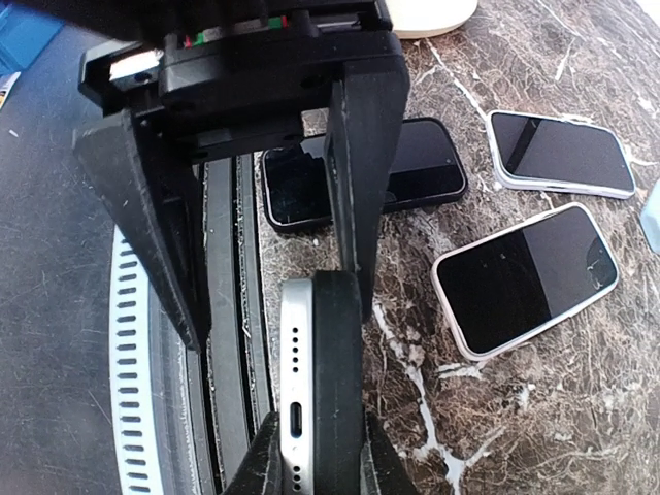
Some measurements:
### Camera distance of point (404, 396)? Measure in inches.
Estimated at 8.2in.

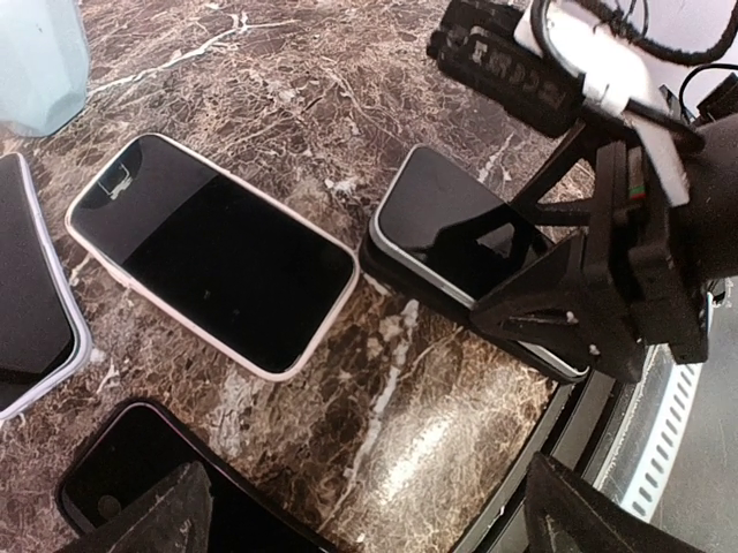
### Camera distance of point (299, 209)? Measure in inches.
Estimated at 8.3in.

